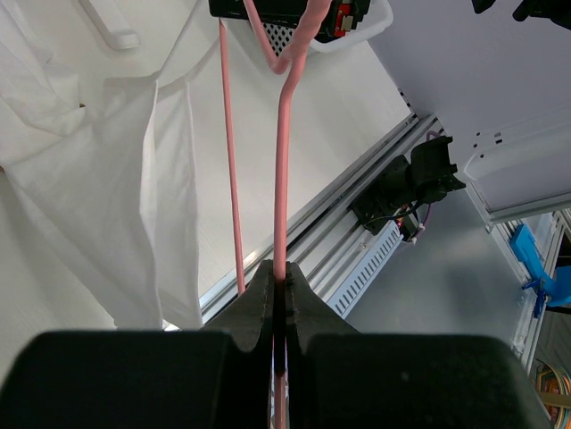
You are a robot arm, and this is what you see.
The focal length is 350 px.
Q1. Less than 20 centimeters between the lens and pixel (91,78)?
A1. No.

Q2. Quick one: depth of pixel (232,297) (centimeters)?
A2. Approx. 42.9 centimeters.

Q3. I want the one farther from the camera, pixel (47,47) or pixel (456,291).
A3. Pixel (456,291).

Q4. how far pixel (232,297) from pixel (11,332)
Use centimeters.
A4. Approx. 21.6 centimeters.

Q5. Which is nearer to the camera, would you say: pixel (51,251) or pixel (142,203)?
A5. Pixel (142,203).

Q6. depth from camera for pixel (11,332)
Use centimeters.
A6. Approx. 30.2 centimeters.

